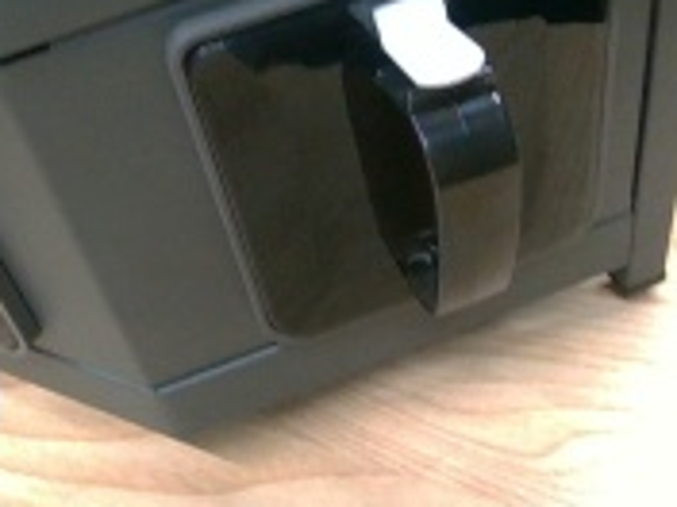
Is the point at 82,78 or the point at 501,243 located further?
the point at 501,243

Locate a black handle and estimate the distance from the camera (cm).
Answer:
(451, 178), 14.2 cm

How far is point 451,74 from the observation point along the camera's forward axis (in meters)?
0.133

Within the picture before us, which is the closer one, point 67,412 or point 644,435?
point 644,435

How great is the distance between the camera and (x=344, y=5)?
0.141 meters

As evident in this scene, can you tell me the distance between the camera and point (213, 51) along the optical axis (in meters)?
0.136

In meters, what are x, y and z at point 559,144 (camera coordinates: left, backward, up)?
(-0.047, -0.181, 0.024)

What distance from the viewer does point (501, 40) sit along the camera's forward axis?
15.7 centimetres

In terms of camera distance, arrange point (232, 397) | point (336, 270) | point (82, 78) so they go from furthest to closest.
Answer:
point (232, 397) > point (336, 270) > point (82, 78)

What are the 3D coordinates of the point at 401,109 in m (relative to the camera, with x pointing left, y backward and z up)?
(-0.011, -0.142, 0.025)

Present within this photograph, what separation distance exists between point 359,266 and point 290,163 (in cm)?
3.6

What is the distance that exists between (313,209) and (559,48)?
58mm

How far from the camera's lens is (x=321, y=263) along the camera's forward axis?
0.180 meters

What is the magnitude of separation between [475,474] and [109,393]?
92mm

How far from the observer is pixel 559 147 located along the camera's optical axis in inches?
7.16

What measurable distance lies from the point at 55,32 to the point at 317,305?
3.34 inches

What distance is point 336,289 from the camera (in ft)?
0.612

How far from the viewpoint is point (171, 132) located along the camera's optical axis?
150mm
